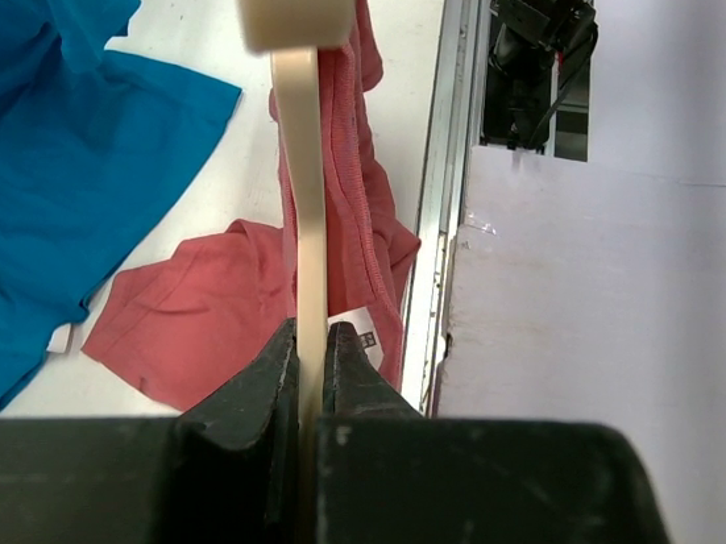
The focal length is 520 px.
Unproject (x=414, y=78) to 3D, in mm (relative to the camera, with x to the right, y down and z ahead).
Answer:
(57, -215, 576)

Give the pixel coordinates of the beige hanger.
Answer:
(303, 217)

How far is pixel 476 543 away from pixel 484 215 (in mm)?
524

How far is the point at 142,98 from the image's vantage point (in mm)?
557

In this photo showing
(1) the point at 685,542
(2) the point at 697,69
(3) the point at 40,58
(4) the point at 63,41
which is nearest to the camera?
(4) the point at 63,41

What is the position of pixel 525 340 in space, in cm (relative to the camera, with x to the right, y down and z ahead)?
(15.6, 6.6, 50.5)

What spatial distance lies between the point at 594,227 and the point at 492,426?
0.55 metres

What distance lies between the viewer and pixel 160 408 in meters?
0.48

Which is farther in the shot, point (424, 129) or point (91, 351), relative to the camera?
point (424, 129)

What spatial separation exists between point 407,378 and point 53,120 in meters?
0.47

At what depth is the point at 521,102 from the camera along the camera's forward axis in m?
0.56

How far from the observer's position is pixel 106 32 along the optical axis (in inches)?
16.66

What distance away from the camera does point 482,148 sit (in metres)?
0.55

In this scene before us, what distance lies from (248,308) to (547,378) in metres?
0.29

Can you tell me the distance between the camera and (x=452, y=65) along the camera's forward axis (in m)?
0.58

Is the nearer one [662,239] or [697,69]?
[662,239]

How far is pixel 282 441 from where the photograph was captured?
0.08m

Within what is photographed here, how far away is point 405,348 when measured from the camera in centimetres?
50.3
